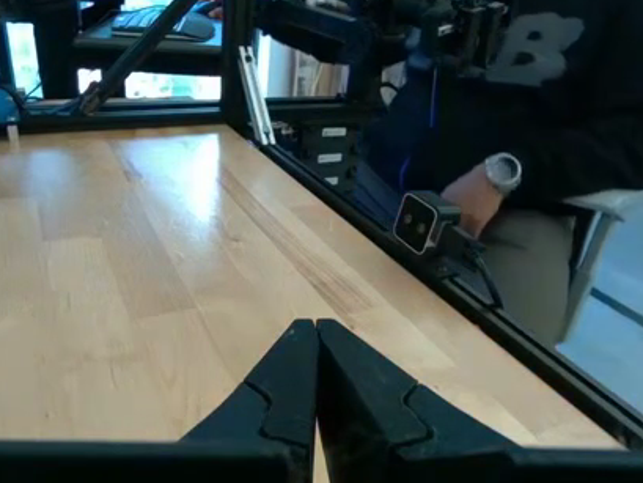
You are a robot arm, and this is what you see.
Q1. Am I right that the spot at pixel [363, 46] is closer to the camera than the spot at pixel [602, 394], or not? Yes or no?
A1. No.

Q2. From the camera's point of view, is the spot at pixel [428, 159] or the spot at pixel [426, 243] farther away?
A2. The spot at pixel [428, 159].

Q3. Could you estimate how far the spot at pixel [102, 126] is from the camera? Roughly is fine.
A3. 27 in.

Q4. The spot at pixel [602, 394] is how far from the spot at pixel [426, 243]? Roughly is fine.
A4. 6 in.

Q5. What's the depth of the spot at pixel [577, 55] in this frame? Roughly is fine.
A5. 26 in.

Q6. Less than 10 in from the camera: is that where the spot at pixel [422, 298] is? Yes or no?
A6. No.

